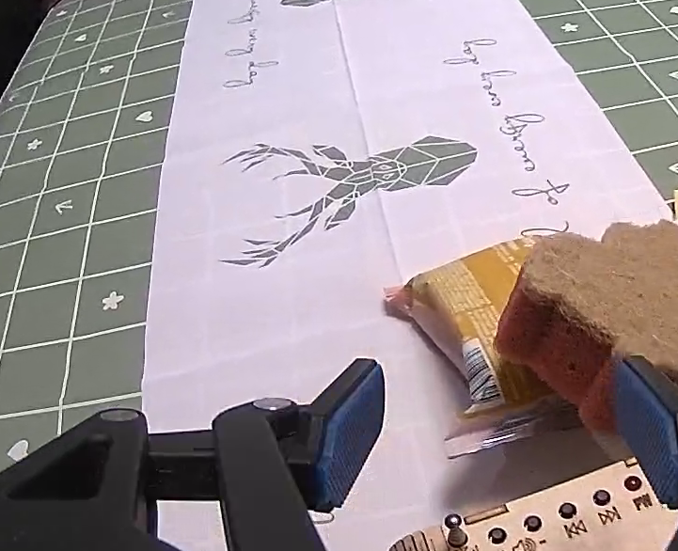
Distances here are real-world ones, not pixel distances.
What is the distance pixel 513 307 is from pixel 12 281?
1.117ft

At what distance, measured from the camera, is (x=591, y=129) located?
1.376 ft

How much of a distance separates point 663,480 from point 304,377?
9.67 inches

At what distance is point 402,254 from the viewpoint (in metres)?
0.38

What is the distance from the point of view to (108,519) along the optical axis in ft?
0.25

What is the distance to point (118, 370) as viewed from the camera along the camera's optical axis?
36.1cm

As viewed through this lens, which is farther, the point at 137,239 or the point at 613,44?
the point at 613,44

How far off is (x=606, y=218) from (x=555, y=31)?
0.717 feet

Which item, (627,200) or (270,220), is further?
(270,220)

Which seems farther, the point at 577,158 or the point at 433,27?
the point at 433,27

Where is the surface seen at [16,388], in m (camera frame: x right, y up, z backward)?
(-0.185, -0.066, -0.366)

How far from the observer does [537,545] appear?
7.33 inches

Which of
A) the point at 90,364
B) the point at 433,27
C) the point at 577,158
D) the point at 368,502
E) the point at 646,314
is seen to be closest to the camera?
the point at 646,314

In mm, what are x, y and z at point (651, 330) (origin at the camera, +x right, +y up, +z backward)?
(95, -18, -200)

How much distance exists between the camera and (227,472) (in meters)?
0.09

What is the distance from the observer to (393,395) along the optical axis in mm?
320

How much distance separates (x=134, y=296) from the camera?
0.40 m

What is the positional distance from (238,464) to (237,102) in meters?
0.46

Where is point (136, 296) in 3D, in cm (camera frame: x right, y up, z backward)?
(-11.8, -1.4, -39.8)

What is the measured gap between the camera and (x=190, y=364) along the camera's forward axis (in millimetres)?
355

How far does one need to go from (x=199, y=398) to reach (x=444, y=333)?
0.13 m

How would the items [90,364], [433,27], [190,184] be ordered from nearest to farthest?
[90,364] < [190,184] < [433,27]

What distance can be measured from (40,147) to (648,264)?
0.47 meters
